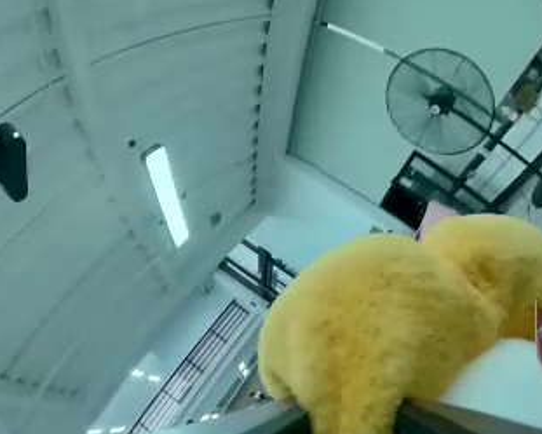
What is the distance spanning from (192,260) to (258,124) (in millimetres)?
2062

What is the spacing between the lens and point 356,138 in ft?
9.658

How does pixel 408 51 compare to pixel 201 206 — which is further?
pixel 201 206

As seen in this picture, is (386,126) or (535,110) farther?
(386,126)

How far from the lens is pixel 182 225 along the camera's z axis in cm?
269.3

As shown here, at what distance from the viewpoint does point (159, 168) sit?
2087 millimetres

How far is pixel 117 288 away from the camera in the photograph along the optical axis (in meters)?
2.788

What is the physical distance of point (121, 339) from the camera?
3.151 m

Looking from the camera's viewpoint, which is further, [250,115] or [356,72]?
[250,115]

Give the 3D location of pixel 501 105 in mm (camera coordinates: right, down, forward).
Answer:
(1873, -1093, 1664)

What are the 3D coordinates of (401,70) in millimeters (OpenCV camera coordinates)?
(818, -1050, 1579)

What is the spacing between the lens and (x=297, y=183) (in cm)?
375.3

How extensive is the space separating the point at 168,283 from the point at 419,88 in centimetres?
352.1

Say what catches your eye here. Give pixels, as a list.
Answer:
- plush pillow (443, 314)

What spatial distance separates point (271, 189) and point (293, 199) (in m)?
0.426

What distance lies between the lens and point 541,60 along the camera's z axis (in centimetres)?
125.3

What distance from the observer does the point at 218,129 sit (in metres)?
2.957

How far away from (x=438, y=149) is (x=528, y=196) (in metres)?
0.907
